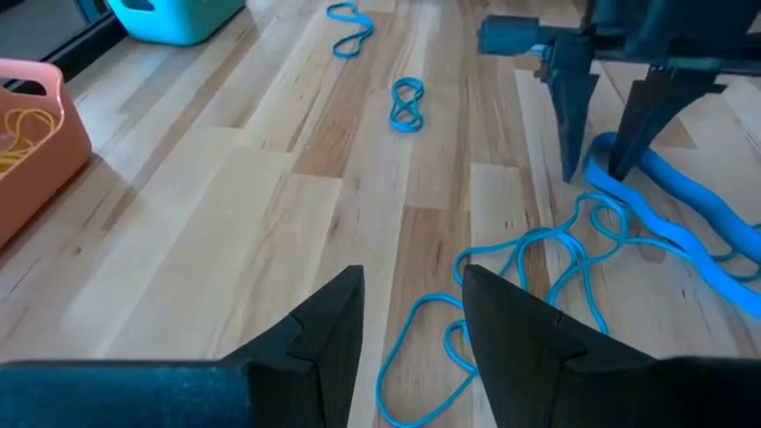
Q1. Where is the teal basket at pixel (178, 23) left-right relative to the gripper fingers, and how far?
A1. left: 208 mm

Q2. What forward distance along the tool axis separates the fingertips from the orange basket at pixel (41, 170)?
A2. 133 mm

Q3. What's the approach distance from the fingertips to the teal basket at pixel (178, 23)?
A3. 312 mm

Q4. distance left right from fingers to the orange basket at pixel (41, 170)?
A4. left: 221 mm

Q5. Measure how far the teal basket at pixel (178, 23) sits above or below the gripper's centerline in the wrist view.
A5. up: 106 mm

